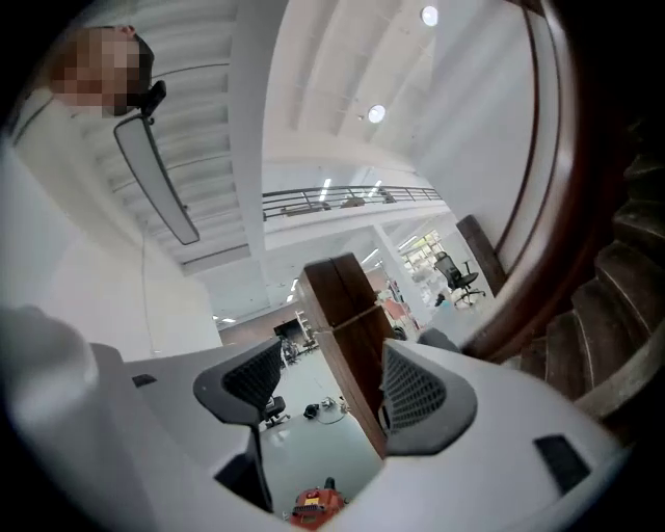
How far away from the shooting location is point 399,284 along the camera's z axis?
3215 millimetres

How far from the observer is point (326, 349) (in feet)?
1.255

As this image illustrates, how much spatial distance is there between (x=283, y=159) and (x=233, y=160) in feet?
9.195

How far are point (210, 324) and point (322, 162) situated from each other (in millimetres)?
4642

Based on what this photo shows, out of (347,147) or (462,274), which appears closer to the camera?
(462,274)

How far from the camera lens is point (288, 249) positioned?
9.113 feet

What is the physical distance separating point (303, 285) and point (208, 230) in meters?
2.047

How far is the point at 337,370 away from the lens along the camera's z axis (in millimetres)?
367

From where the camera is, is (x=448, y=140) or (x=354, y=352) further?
(x=448, y=140)

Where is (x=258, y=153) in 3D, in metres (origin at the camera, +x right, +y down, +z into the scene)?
(-0.570, -0.848, 0.996)

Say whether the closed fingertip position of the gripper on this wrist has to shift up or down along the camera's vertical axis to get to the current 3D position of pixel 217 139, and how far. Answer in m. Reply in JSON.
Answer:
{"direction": "up", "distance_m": 1.032}

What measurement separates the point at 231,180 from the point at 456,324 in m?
3.901

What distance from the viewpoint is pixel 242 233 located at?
2096 mm

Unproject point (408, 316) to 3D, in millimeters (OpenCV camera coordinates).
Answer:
(1876, 1307, 3503)

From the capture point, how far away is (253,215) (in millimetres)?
1664

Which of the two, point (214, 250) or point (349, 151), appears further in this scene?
point (349, 151)

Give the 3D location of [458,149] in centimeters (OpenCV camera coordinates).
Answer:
(108.5, -97.9, 94.1)

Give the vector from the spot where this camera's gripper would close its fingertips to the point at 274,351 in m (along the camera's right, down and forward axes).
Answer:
(-0.034, 0.010, -0.008)

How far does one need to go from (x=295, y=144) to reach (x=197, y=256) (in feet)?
11.244

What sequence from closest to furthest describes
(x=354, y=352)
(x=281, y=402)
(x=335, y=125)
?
(x=354, y=352)
(x=281, y=402)
(x=335, y=125)

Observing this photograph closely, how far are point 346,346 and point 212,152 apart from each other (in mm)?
1629

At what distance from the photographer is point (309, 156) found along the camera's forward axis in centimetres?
358.4

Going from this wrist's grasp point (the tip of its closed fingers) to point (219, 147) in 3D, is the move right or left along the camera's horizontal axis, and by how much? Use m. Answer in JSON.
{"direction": "left", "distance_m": 0.915}

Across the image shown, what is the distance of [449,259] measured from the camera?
116.40 inches

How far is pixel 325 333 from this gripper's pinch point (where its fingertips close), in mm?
273

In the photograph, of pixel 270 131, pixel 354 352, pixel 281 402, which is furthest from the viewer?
pixel 270 131

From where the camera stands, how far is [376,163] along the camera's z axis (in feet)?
15.450
